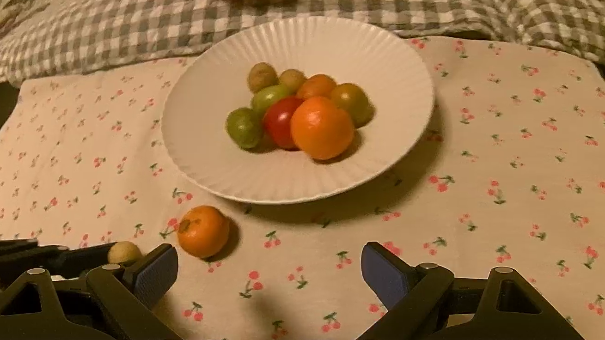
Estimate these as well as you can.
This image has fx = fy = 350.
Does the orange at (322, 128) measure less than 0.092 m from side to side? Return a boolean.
True
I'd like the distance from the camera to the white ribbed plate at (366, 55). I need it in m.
Maybe 0.289 m.
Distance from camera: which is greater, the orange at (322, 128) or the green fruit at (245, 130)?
The green fruit, I'd say.
